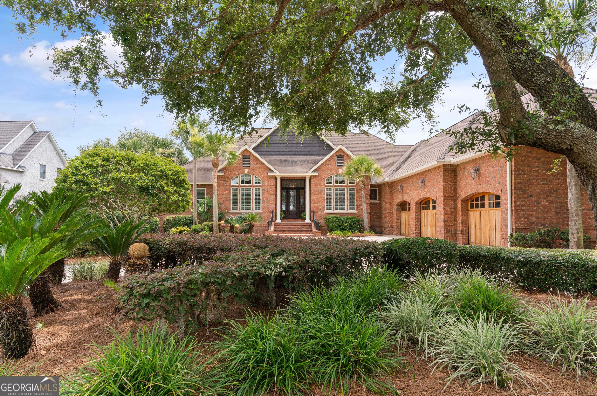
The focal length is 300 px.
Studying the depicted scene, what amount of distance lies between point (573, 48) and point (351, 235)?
12.9 metres

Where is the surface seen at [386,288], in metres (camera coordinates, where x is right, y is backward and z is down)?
(1.27, -4.36, 1.30)

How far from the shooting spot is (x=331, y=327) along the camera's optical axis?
3.14 m

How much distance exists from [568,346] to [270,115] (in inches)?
274

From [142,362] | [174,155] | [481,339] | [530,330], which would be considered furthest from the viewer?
[174,155]

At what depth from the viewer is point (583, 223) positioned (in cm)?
991

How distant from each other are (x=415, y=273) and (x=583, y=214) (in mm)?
8654

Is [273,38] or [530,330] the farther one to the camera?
[273,38]

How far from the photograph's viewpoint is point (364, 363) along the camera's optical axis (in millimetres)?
2881

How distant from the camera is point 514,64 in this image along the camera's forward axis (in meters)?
4.39

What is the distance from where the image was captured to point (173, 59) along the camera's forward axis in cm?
612

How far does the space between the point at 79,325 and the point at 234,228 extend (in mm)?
14155

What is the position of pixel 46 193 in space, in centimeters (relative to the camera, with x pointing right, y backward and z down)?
(-511, -612, -9)

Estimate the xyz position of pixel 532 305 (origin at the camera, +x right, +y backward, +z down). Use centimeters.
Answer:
(324, -420, 150)

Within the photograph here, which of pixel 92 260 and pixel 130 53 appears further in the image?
pixel 92 260

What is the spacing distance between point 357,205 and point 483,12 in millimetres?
16767

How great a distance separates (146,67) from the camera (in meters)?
5.77

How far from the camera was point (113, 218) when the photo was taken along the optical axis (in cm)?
1051

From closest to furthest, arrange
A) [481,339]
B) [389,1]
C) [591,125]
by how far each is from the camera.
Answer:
[481,339], [591,125], [389,1]

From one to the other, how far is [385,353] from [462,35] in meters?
6.48

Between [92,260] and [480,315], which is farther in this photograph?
[92,260]

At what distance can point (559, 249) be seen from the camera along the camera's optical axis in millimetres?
6289

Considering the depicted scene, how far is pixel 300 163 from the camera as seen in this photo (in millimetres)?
21719
